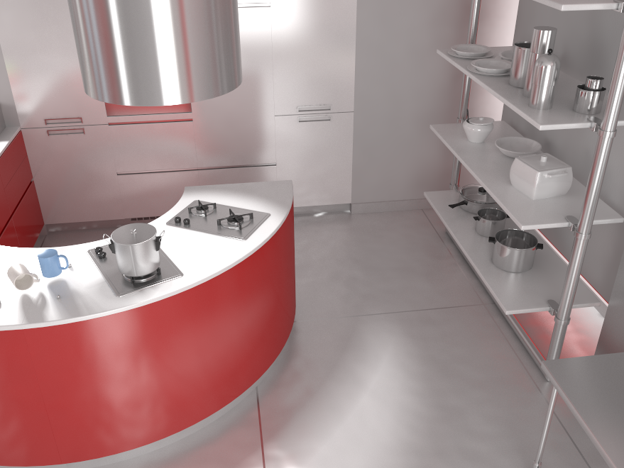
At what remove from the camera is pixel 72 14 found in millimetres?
2343

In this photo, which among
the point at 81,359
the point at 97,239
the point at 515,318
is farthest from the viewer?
the point at 97,239

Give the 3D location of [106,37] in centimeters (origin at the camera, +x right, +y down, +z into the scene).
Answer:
(-73, -70, 226)

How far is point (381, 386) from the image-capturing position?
3.40 m

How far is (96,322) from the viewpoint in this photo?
254 centimetres

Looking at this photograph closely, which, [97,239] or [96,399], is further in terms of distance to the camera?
[97,239]

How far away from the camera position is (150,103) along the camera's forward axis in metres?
2.35

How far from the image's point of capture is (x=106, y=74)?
2.33m

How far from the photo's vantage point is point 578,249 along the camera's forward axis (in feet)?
9.91

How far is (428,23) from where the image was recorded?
452cm

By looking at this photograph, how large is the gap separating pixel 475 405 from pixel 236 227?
5.07ft

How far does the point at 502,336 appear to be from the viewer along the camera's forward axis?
3767mm

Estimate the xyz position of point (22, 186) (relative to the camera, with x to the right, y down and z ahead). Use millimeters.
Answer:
(-2019, -329, 4395)

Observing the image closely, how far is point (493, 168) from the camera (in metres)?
3.66

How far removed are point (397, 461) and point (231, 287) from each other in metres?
1.14

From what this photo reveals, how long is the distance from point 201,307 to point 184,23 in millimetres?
1205

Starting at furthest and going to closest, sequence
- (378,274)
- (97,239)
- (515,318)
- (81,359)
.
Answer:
1. (97,239)
2. (378,274)
3. (515,318)
4. (81,359)

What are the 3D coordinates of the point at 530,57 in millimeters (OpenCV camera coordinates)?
(1067, -864, 3076)

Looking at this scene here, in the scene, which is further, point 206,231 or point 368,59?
point 368,59

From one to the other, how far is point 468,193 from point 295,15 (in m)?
1.71

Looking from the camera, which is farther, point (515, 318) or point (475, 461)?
point (515, 318)

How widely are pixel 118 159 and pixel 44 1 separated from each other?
1155mm

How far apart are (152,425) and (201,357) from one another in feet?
1.27
